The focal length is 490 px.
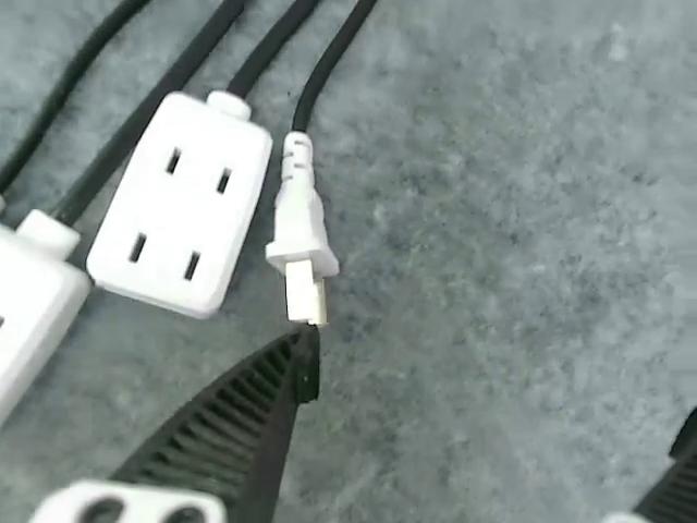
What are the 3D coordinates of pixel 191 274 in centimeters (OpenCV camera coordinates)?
(-3.8, 0.3, 11.2)

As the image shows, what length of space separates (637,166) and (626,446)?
0.095m

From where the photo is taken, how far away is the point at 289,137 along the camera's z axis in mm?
135

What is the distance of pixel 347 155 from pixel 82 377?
9.2 centimetres

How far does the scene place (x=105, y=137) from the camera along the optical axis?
0.129 meters

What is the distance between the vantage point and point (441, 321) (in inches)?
5.81

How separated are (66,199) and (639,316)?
0.175 metres

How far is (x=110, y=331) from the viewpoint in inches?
4.92

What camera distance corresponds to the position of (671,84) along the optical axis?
0.182 meters

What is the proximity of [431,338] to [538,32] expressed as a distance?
11.1cm

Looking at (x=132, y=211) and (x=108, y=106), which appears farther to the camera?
(x=108, y=106)

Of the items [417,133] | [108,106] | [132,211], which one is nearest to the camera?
[132,211]

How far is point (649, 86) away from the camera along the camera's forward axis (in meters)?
0.178

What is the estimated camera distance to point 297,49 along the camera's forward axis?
145mm

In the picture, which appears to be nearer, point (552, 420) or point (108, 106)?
point (108, 106)

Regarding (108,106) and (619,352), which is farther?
(619,352)

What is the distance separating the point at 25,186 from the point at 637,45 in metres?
0.202

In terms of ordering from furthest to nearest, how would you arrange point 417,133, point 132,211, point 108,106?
point 417,133, point 108,106, point 132,211

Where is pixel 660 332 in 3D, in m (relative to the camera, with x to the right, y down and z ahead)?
(0.103, 0.024, 0.168)

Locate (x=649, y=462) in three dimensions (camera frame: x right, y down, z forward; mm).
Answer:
(96, 66, 162)

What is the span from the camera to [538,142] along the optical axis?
16.3 cm

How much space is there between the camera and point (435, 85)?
0.511 feet

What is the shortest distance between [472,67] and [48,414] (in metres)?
0.156
